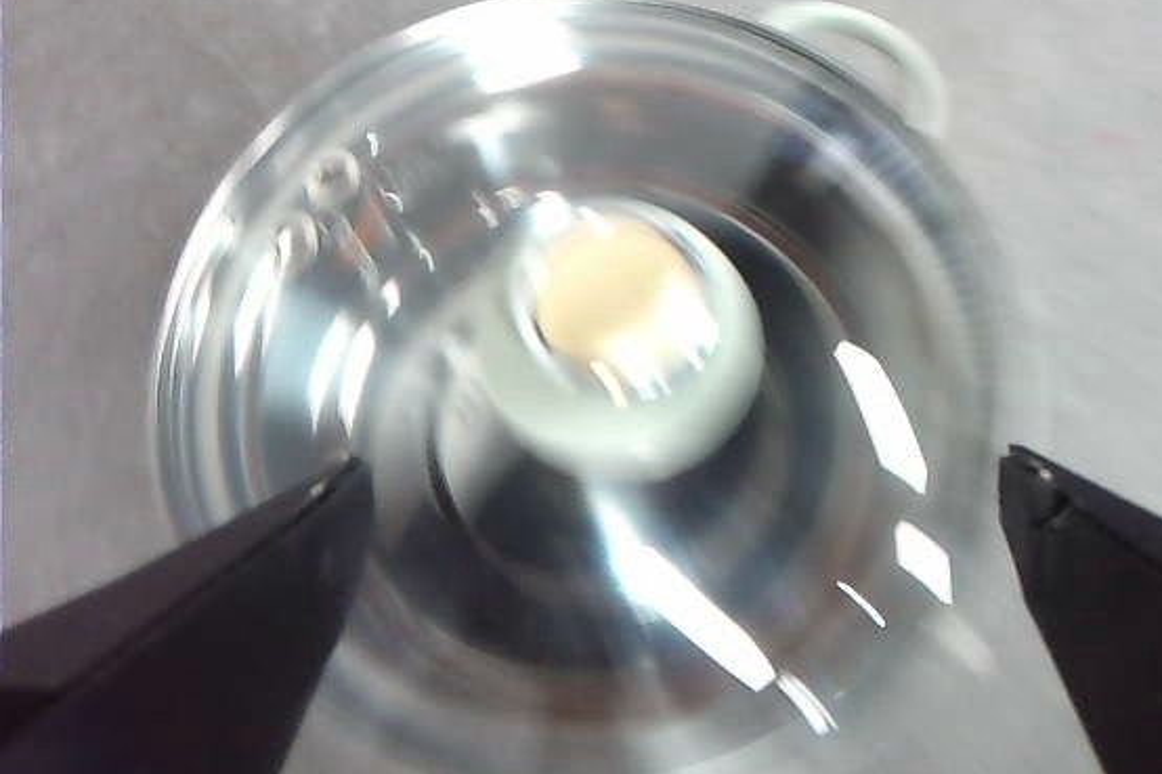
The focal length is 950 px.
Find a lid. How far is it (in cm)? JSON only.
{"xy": [626, 288], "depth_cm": 22.1}
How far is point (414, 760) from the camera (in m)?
0.24
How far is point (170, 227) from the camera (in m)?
0.41
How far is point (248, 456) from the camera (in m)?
0.27
